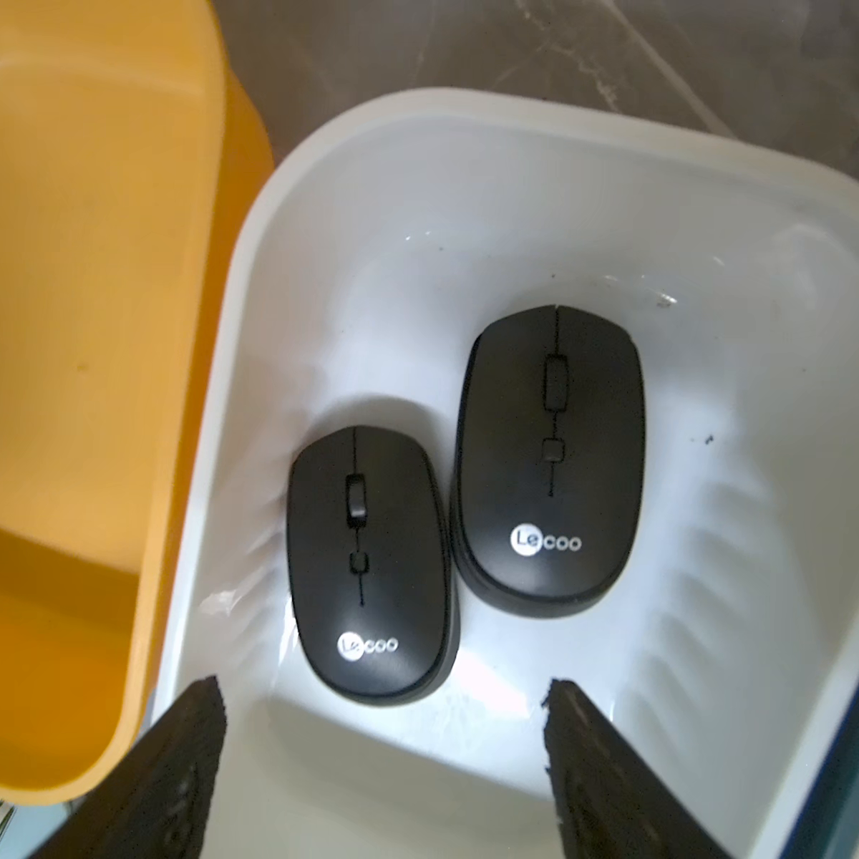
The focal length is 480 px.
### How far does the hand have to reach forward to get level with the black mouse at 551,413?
Close to 6 centimetres.

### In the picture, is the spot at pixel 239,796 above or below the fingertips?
In the picture, the spot at pixel 239,796 is below the fingertips.

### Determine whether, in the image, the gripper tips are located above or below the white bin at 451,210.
The gripper tips appear below the white bin at 451,210 in the image.

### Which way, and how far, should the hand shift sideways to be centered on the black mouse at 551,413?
Looks like 5 centimetres right.

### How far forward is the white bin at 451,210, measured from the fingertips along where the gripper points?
Something like 10 centimetres.

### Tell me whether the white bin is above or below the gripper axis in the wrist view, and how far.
About 8 centimetres up.

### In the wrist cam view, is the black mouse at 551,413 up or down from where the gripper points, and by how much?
3 centimetres up in the tool frame.

